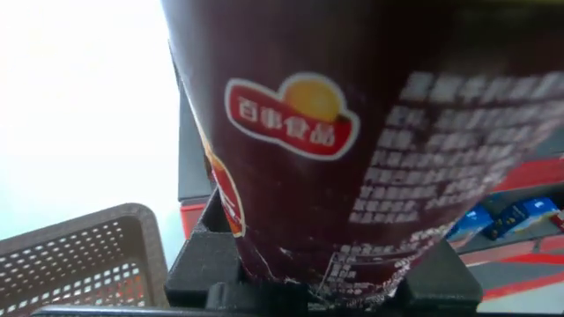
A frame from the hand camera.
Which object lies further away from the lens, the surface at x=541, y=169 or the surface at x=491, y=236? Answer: The surface at x=491, y=236
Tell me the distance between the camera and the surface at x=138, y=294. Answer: 35.5 cm
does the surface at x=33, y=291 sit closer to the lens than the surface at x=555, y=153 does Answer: Yes
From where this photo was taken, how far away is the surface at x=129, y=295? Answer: 35.4 cm
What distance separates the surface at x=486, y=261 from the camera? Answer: 72.2 cm
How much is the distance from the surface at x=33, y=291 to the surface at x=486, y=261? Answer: 90.5 cm
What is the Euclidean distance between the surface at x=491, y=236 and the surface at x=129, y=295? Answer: 75.3 cm
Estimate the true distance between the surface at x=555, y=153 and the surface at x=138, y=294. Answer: 59.0 cm
